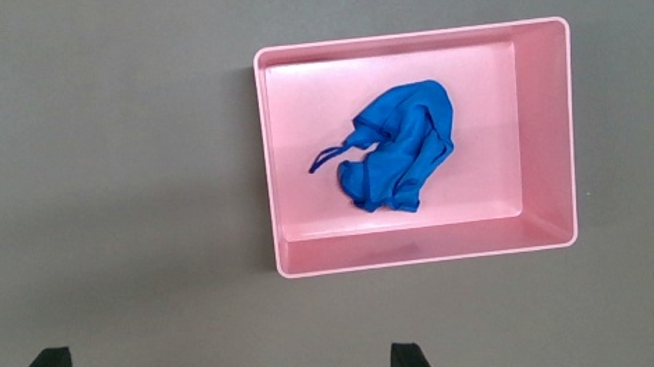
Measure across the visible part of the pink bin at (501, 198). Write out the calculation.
True span ≈ 34.6 cm
Edges: (266, 164), (570, 131)
Apparent span = √((570 - 266)² + (164 - 131)²) = 306 px
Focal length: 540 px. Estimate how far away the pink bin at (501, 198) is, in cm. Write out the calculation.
Depth = focal length · true span / apparent span = 540 · 34.6 / 306 = 61.1 cm
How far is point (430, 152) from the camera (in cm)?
64.1
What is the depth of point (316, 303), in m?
0.69
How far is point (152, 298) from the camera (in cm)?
68.8
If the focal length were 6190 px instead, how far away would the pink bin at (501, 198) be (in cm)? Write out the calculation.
Depth = focal length · true span / apparent span = 6190 · 34.6 / 306 = 699.9 cm
